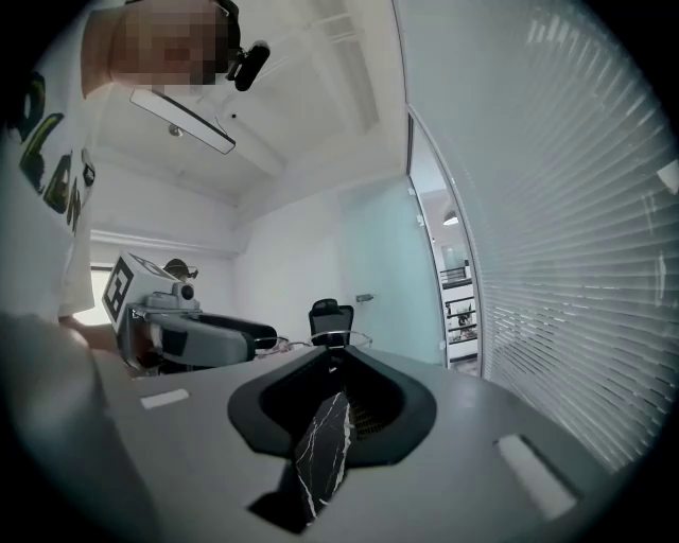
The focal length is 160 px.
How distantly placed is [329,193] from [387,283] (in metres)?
1.365

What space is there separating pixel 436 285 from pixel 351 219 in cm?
122.7

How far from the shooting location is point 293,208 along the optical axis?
2.181 meters

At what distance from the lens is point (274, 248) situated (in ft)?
7.361

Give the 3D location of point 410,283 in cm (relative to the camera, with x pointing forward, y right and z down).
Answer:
(164.5, 75.9, 17.3)

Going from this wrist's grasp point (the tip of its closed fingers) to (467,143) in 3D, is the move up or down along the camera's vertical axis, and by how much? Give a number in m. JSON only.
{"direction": "up", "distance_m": 0.562}

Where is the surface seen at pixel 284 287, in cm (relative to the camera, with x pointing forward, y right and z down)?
(214.5, -76.3, 28.1)

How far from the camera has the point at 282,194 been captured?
230.9 cm

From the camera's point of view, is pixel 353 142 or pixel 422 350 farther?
pixel 353 142

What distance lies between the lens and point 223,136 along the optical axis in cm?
111.8

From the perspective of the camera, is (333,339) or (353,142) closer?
(333,339)

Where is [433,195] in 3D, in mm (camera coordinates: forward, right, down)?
(1859, 1251, -965)

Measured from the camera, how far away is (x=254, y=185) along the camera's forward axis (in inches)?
102.00

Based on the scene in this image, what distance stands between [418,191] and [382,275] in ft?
3.613

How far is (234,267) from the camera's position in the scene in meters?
2.539

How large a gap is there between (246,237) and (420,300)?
2762 millimetres

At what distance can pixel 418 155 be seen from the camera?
1291 mm

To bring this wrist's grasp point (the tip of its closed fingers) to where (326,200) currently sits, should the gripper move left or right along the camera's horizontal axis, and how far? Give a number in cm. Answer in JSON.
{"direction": "left", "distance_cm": 17.2}

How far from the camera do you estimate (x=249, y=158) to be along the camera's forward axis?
191.0 cm

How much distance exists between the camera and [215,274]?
2.320 m

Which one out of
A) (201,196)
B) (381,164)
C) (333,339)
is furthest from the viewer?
(201,196)

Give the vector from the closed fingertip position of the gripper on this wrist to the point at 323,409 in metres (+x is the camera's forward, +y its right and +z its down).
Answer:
(0.405, -0.060, 0.513)

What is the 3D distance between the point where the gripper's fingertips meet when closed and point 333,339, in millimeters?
1575

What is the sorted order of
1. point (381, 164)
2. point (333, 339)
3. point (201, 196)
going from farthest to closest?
1. point (201, 196)
2. point (381, 164)
3. point (333, 339)

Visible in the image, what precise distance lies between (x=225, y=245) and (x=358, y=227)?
2.220 metres

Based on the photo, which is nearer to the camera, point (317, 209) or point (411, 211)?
point (411, 211)

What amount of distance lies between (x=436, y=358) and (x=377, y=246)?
1467mm
